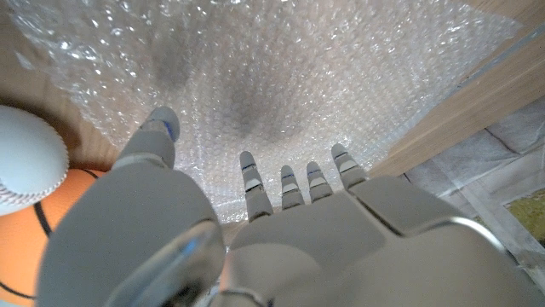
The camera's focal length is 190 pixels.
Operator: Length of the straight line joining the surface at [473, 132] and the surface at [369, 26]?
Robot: about 46.6 centimeters
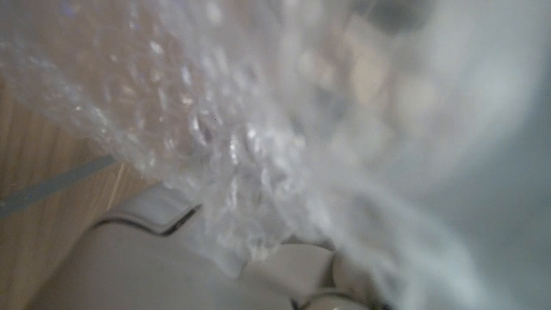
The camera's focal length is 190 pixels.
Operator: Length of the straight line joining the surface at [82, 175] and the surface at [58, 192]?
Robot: about 2.3 centimeters
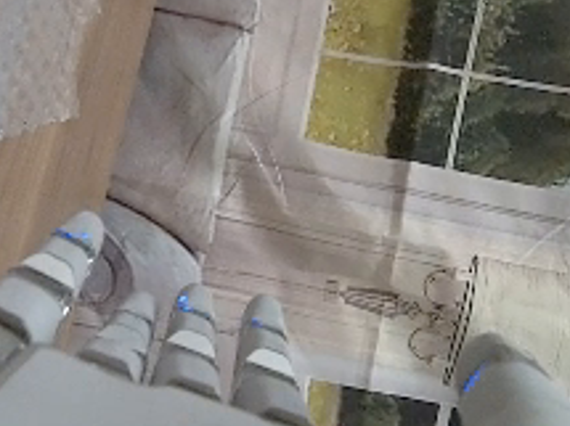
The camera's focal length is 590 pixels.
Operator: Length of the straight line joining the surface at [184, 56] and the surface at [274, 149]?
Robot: about 11.0 centimeters
